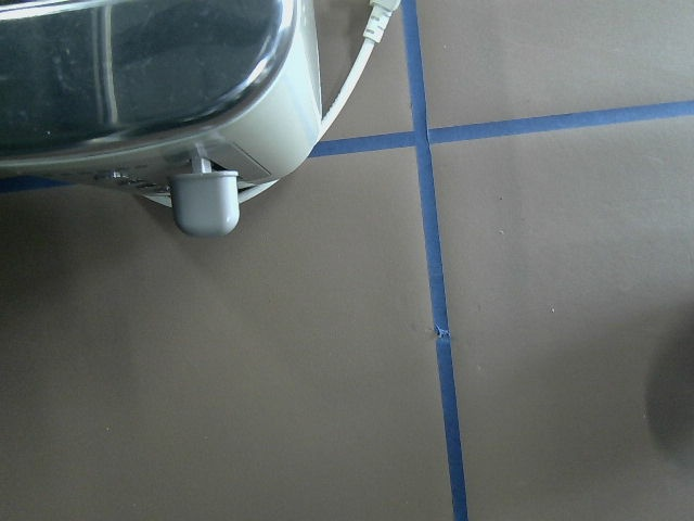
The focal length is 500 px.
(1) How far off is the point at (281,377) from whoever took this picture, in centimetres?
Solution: 34.9 cm.
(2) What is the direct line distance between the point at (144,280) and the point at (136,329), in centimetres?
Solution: 3.4 cm.
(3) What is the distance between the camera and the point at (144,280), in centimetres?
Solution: 34.5 cm.
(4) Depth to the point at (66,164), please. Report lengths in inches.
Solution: 6.9 in.
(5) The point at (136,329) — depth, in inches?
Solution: 13.7 in.
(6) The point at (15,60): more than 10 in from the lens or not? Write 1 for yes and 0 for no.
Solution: 0
